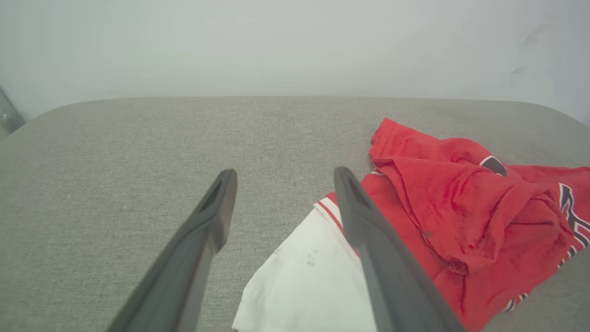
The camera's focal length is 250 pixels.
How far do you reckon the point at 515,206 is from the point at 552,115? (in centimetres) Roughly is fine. Straight line: 48 cm.
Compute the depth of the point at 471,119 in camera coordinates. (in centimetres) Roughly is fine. About 42 cm.
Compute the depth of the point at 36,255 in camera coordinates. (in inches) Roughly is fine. Close to 8 in.
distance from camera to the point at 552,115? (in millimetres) Close to 479 mm.
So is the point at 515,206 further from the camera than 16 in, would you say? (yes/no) no
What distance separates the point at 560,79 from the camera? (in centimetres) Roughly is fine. Roughly 69 cm from the viewpoint.
